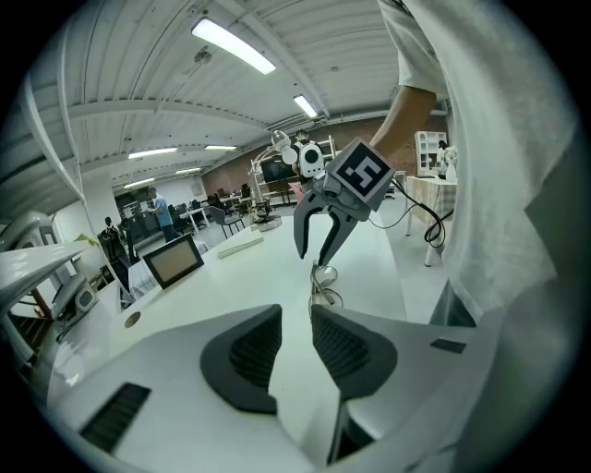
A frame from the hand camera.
Between pixel (287, 107) and pixel (382, 173), the one more in the foreground is pixel (382, 173).
A straight line from pixel (193, 150) to pixel (287, 107) would be 312 cm long.
Looking at pixel (215, 198) and pixel (193, 150), the one further back is pixel (215, 198).
Given pixel (191, 141) and pixel (314, 131), the farther one from the lens is pixel (314, 131).
The 3D distance between pixel (382, 173) and pixel (191, 141) comes to 510 cm.
